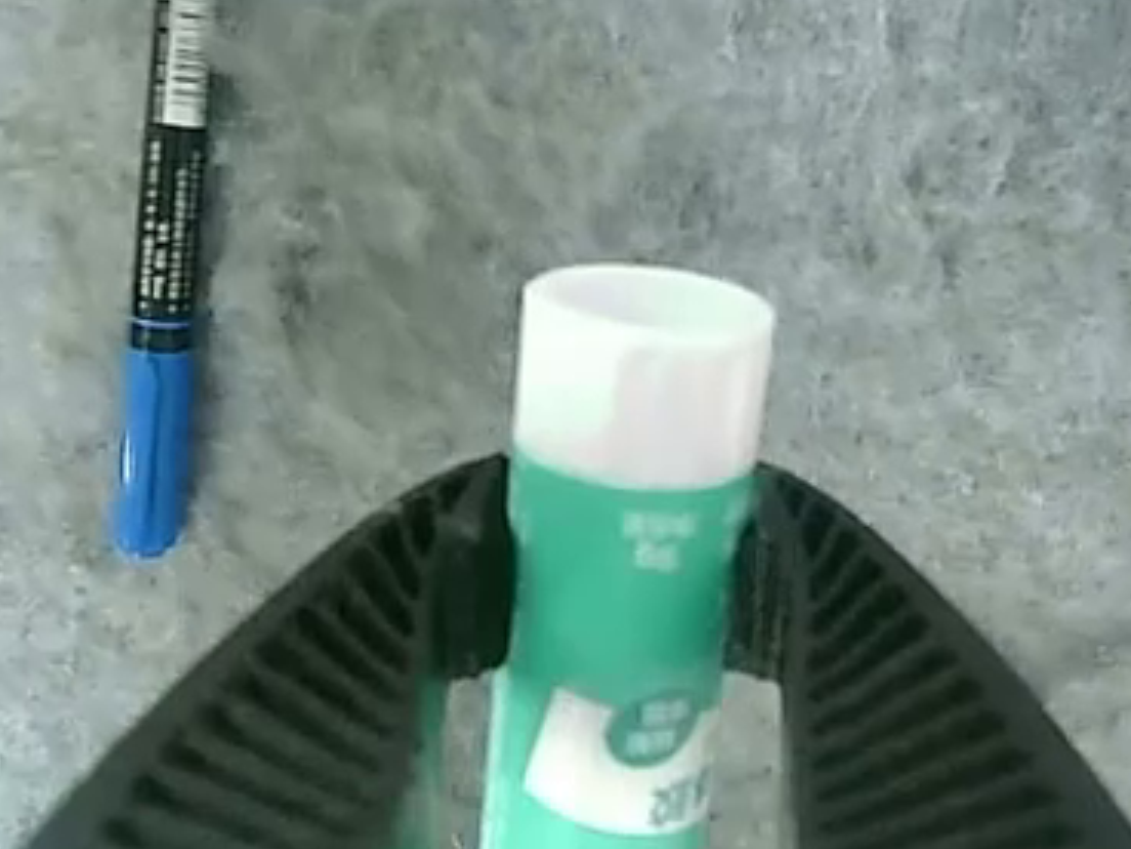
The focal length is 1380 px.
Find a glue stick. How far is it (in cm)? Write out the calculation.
Pixel: (606, 650)
Opposite edges: (512, 638), (723, 655)
Size in the image = sqrt((723 - 512)**2 + (655 - 638)**2) = 212 px
True size ~ 1.9 cm
Distance = focal length * true size / size in the image = 1380 * 1.9 / 212 = 12.4 cm
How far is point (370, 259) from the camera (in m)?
0.250
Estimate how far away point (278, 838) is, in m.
0.086
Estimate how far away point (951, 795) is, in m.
0.091
